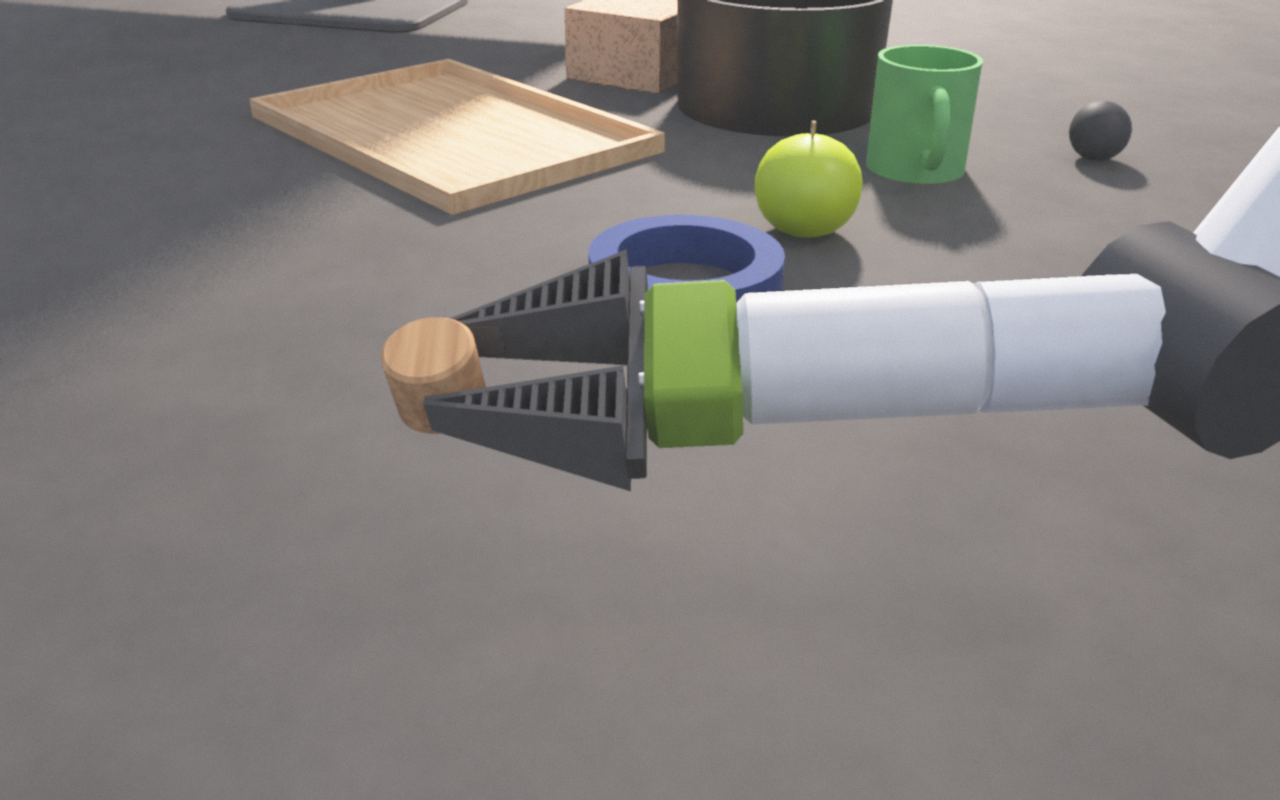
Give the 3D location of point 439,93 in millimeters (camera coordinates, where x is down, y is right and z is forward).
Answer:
(-257, -168, 959)

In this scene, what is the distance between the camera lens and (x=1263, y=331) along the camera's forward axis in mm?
333

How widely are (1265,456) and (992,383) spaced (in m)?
0.221

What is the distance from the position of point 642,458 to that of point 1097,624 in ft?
0.605

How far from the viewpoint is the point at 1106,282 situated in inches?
14.22

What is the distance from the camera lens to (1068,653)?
0.395m

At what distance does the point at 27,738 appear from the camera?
14.10 inches

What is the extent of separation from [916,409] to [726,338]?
65mm

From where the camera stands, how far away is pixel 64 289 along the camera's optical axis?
635 mm

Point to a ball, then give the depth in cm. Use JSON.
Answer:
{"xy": [1100, 130], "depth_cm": 81.0}

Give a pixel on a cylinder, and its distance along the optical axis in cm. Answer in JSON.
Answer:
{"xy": [429, 366], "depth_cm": 36.9}

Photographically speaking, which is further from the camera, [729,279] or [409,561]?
[729,279]

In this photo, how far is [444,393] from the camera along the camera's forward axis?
372mm

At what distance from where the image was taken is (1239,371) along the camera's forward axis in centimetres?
33.8

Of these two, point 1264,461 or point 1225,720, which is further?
point 1264,461

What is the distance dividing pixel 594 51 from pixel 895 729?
75.2 cm

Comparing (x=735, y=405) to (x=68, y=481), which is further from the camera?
(x=68, y=481)

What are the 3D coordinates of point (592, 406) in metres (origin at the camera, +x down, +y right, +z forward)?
(0.002, -0.015, 0.365)

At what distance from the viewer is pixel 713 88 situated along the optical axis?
0.882 meters
